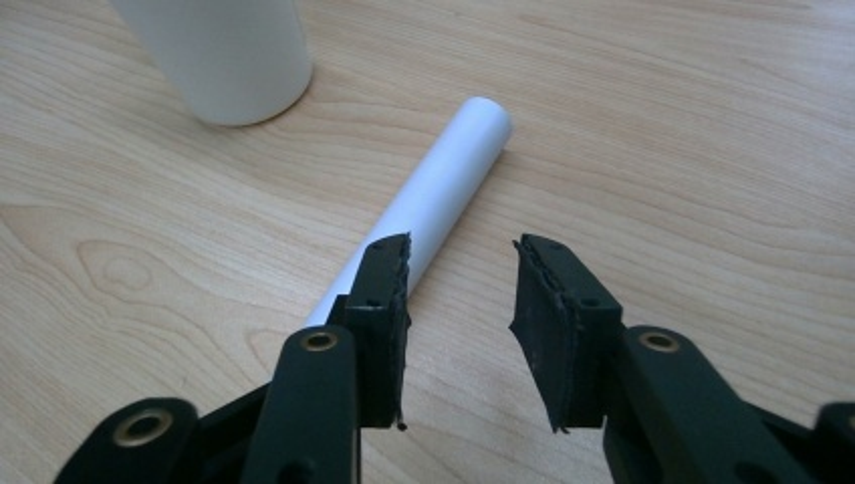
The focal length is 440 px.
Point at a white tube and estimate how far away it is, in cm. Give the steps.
Position in the image: (422, 212)
Endpoints: (390, 206), (441, 242)
Size in the image = sqrt((441 - 390)^2 + (242 - 206)^2) = 62 px
Real size ≈ 2.3 cm
Distance = focal length * real size / size in the image = 440 * 2.3 / 62 = 16.3 cm
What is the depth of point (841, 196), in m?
0.17
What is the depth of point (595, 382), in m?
0.07
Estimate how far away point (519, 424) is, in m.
0.14
